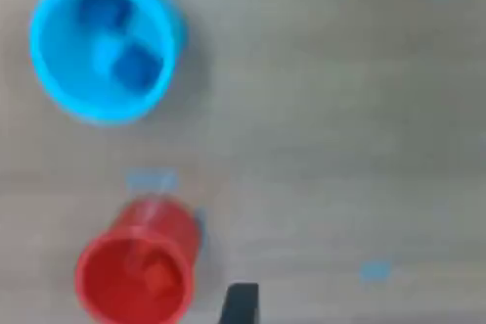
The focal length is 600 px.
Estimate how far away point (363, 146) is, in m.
0.523
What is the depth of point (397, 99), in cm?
50.9
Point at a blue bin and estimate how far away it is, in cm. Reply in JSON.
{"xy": [109, 37], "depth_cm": 48.9}
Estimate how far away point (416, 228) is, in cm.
54.8
